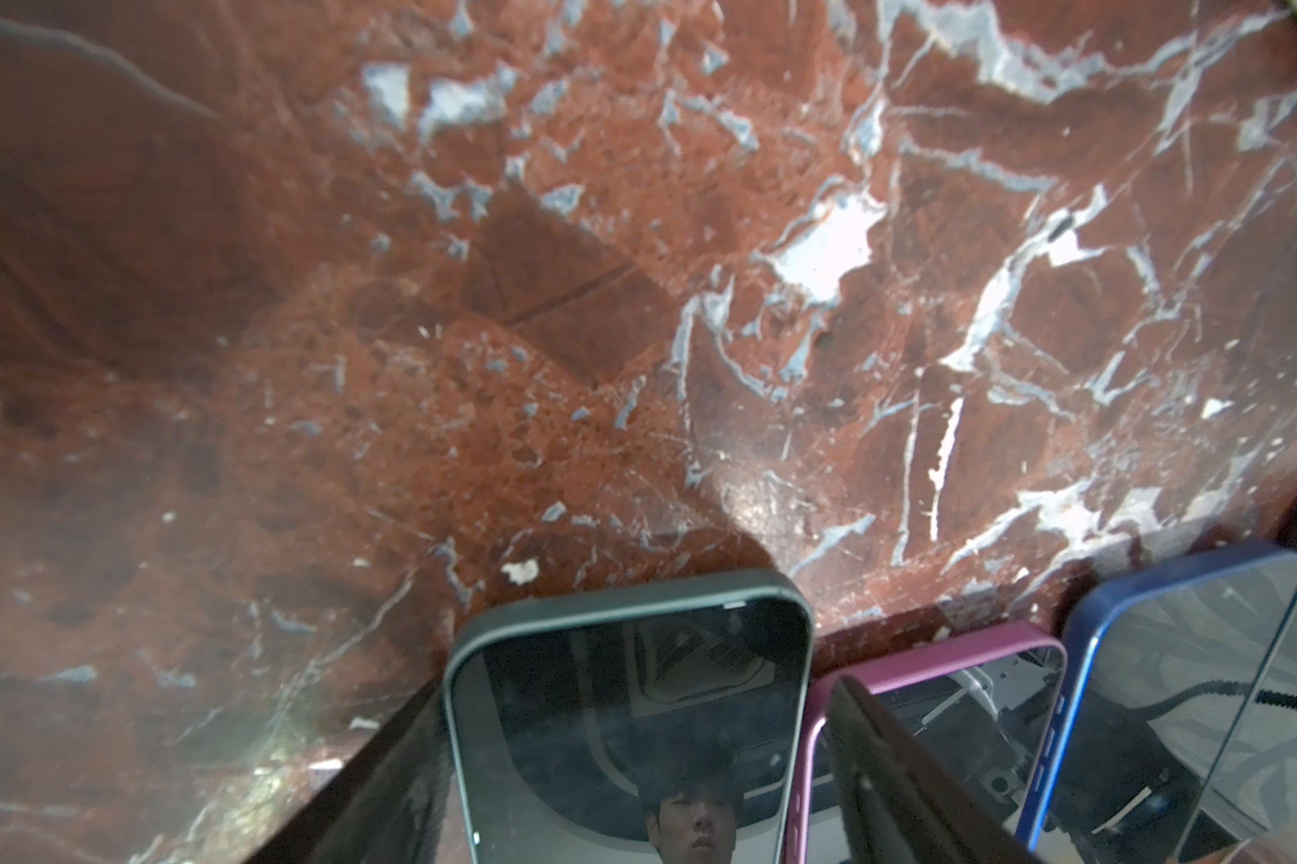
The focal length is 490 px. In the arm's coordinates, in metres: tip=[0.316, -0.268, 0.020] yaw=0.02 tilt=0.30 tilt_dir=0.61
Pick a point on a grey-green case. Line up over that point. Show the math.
Grey-green case: pixel (625, 746)
Spot straight below the gripper: (641, 702)
Error right in the image ≈ -0.004 m
Error up in the image ≈ -0.009 m
Image right, in the arm's axes = (cos(yaw), sin(yaw)) = (cos(0.02), sin(0.02)) = (1.000, 0.020)
Image up, in the arm's axes = (-sin(yaw), cos(yaw)) = (-0.020, 1.000)
Move = error right × image right + error up × image up = -0.004 × (1.000, 0.020) + (-0.009) × (-0.020, 1.000) = (-0.004, -0.009) m
Target = tip + move = (0.316, -0.268) + (-0.004, -0.009) = (0.312, -0.277) m
Distance to move = √((-0.004)² + (-0.009)²) = 0.010 m
Lined up before moving (within 0.02 m)? 0.010 < 0.02, so yes
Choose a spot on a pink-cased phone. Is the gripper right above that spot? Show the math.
Pink-cased phone: pixel (946, 664)
Spot straight below the gripper: (641, 702)
Error right in the image ≈ 0.071 m
Error up in the image ≈ -0.005 m (measured parallel to the ground, though from here the point appears above the landing spot)
Image right, in the arm's axes = (cos(yaw), sin(yaw)) = (cos(0.02), sin(0.02)) = (1.000, 0.020)
Image up, in the arm's axes = (-sin(yaw), cos(yaw)) = (-0.020, 1.000)
Move = error right × image right + error up × image up = 0.071 × (1.000, 0.020) + (-0.005) × (-0.020, 1.000) = (0.071, -0.004) m
Target = tip + move = (0.316, -0.268) + (0.071, -0.004) = (0.387, -0.272) m
Distance to move = √(0.071² + (-0.004)²) = 0.071 m
Lined up (within 0.02 m)? 0.071 ≥ 0.02, so no
